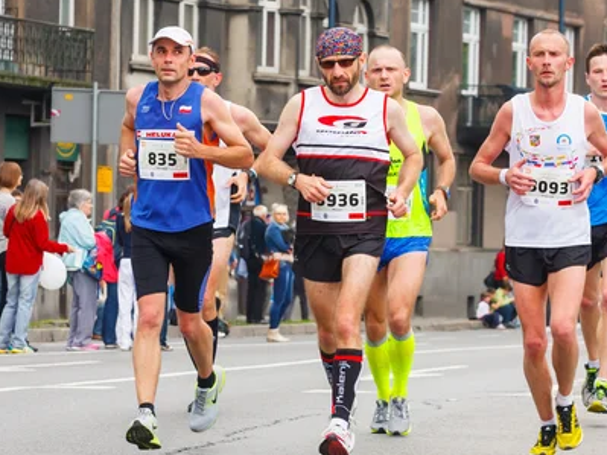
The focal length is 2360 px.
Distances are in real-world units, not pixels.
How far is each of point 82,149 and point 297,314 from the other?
15.2 feet

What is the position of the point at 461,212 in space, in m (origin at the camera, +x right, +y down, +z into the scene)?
(3.53, -0.34, 52.60)

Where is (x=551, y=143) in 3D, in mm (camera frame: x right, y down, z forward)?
(1209, -408, 11481)

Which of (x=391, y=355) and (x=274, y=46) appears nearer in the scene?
(x=391, y=355)

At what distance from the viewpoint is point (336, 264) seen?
1136 centimetres

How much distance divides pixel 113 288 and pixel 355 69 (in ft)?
47.2

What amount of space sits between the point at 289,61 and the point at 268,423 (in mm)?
30548

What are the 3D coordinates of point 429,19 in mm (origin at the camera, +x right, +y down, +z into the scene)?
(2686, -4433, 50128)

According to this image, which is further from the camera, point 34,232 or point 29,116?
point 29,116

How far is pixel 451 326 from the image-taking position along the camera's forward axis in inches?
1632

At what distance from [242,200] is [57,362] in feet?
21.6

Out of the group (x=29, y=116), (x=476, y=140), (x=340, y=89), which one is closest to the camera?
(x=340, y=89)

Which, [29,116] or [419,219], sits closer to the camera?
[419,219]

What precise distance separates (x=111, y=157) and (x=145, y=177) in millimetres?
27710

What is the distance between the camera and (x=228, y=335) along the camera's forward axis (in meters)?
31.4

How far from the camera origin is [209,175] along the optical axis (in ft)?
38.4

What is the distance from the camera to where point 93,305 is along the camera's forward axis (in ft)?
81.6

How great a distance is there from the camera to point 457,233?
5220 centimetres

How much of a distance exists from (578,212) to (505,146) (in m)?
0.53

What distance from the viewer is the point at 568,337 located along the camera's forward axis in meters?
11.5

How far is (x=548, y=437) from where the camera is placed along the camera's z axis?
11.4 metres

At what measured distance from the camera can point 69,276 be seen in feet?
85.9

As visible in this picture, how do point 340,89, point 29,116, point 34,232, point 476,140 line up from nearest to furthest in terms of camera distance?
point 340,89 < point 34,232 < point 29,116 < point 476,140
